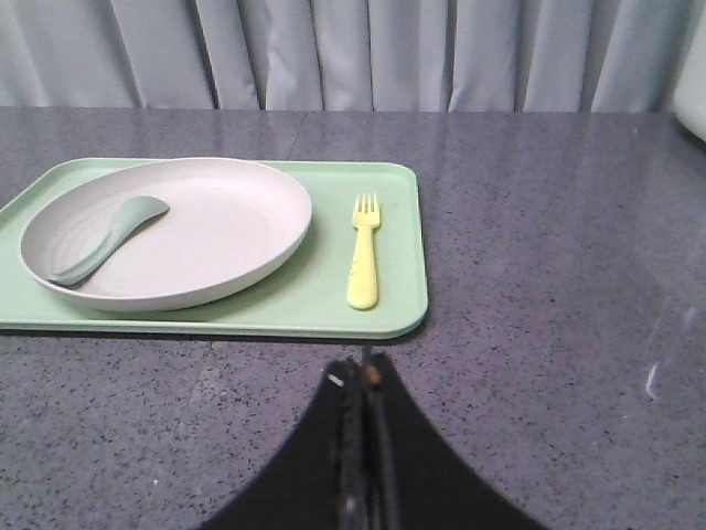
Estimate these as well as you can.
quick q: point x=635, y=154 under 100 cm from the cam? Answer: Yes
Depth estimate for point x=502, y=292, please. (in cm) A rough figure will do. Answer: 41 cm
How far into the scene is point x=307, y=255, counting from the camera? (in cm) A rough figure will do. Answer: 45 cm
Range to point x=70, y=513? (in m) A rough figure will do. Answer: 0.26 m
